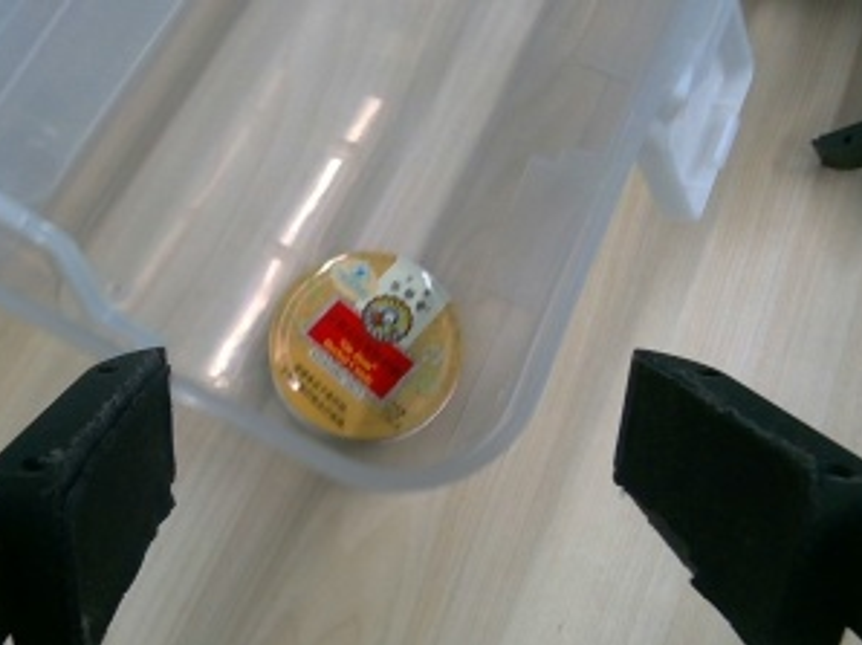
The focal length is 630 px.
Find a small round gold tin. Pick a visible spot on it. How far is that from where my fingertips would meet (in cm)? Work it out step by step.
Where the fingertips would meet: pixel (395, 389), depth ≈ 11.4 cm
Small round gold tin: pixel (365, 345), depth ≈ 22.3 cm
Ahead = object depth - fingertip depth = 22.3 - 11.4 = 10.9 cm
Right of the fingertips ≈ -0.1 cm
Down from the fingertips ≈ -0.8 cm
Total distance = √(ahead² + right² + down²) = √(10.9² + (-0.1)² + (-0.8)²) = 10.9 cm
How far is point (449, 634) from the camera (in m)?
0.22
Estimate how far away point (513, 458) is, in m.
0.24
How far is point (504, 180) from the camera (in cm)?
27.2
